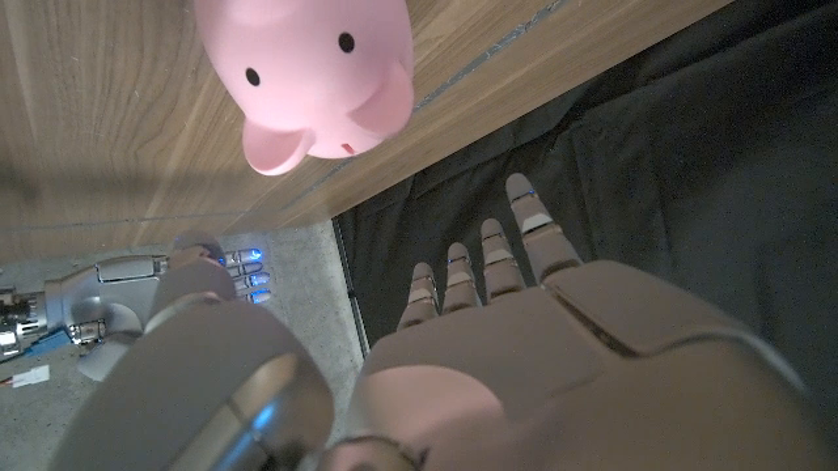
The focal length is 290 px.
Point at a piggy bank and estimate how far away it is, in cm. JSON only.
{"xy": [312, 56], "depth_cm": 13.2}
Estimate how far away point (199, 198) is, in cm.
49.9
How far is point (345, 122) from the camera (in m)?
0.152
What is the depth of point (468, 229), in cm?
68.7
